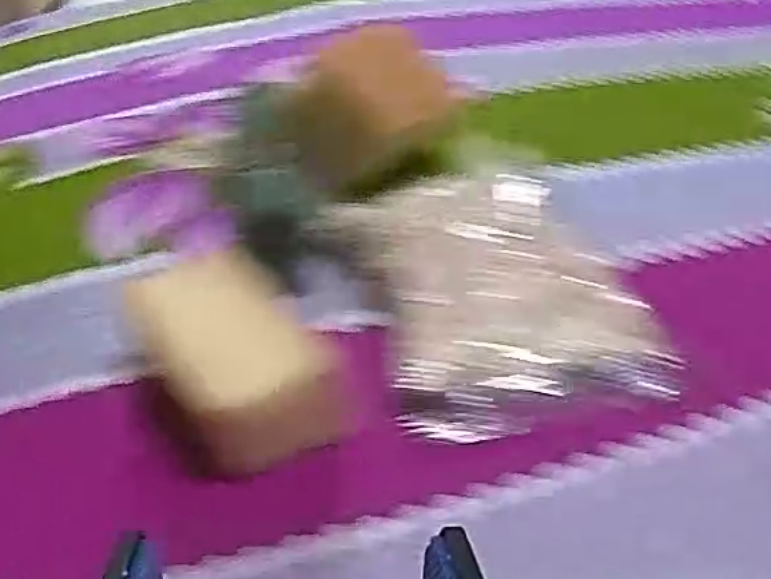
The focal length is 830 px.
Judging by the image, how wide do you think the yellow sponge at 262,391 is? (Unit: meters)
About 0.033 meters across.

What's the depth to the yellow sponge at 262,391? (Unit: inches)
The depth is 6.9 inches.

